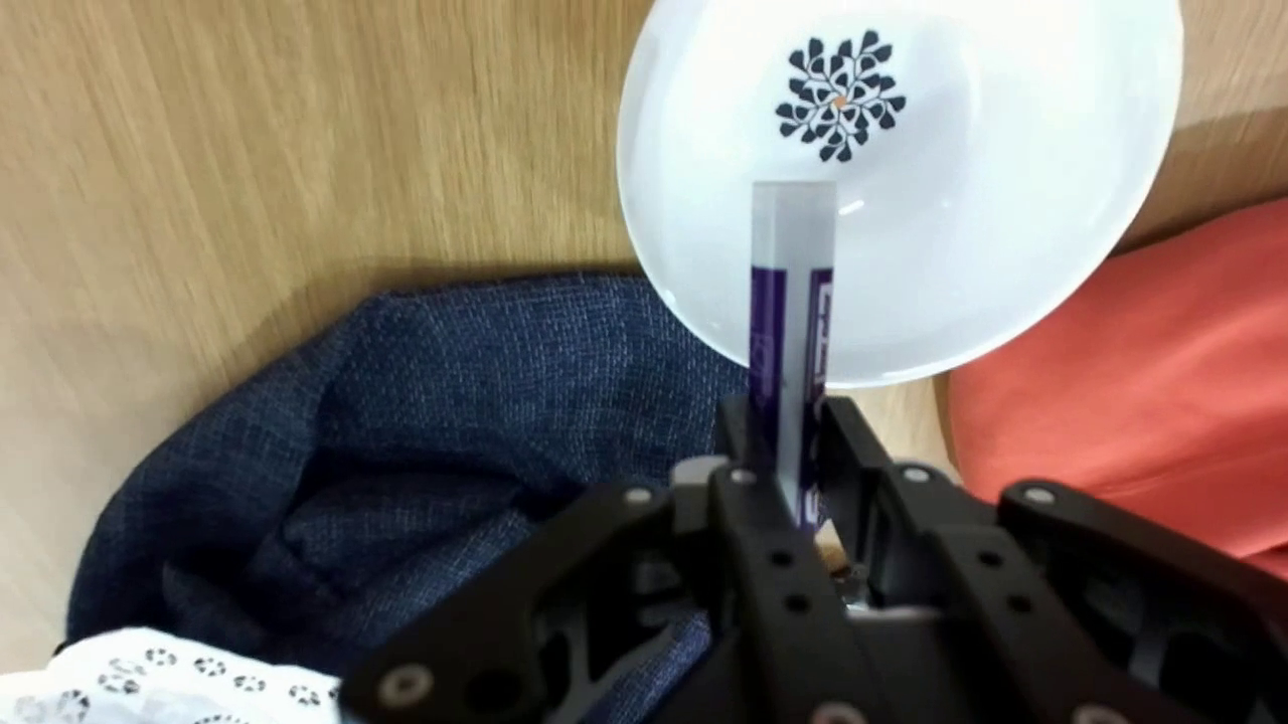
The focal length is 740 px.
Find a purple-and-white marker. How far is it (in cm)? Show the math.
Position in the image: (794, 312)
Edge pixels: (750, 353), (827, 354)
Span in the image = sqrt((827 - 750)**2 + (354 - 353)**2) = 77 px
Actual span ~ 1.6 cm
Depth = focal length * actual span / span in the image = 740 * 1.6 / 77 = 15.4 cm
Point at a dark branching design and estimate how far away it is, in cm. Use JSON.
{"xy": [840, 100], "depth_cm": 24.2}
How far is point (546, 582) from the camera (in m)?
0.10
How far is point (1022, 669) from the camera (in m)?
0.08
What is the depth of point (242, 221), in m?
0.27
